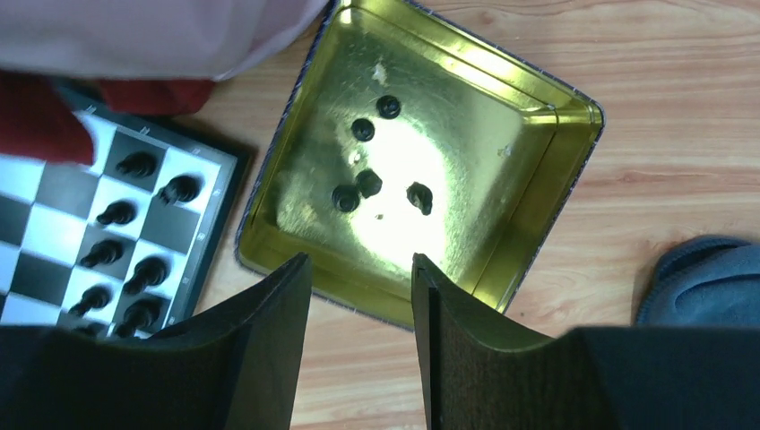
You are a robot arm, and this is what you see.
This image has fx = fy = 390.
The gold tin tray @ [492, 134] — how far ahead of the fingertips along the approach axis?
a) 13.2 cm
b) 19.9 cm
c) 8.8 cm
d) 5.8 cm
a
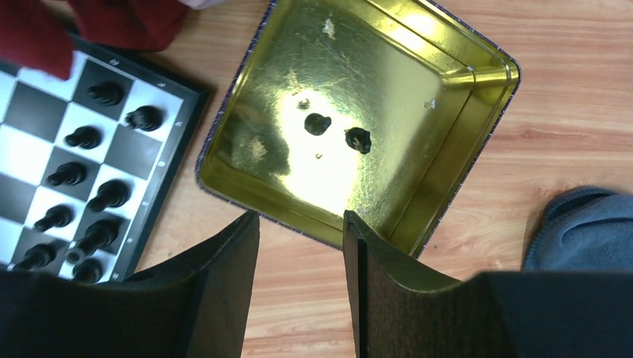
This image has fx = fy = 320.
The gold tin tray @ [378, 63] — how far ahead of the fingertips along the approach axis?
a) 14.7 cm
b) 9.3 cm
a
